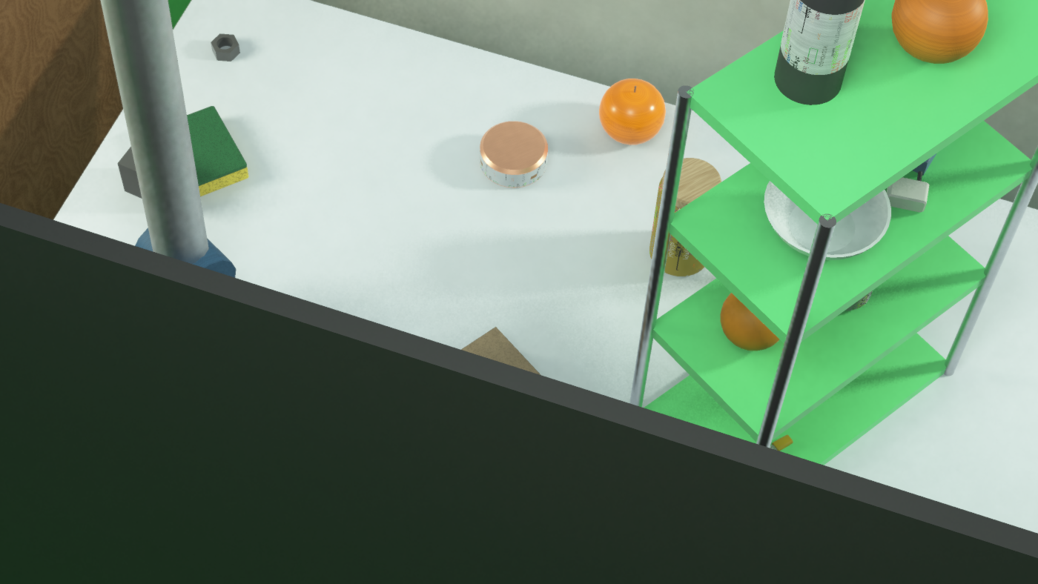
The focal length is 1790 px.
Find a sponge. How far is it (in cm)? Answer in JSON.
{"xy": [214, 152], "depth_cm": 221.0}
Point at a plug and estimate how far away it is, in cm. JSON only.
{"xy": [781, 443], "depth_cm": 200.9}
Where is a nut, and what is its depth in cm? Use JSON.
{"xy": [226, 52], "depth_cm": 231.6}
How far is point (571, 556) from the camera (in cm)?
157.0
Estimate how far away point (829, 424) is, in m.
2.033
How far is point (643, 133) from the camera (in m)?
2.225
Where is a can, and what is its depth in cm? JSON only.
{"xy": [513, 154], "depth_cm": 221.2}
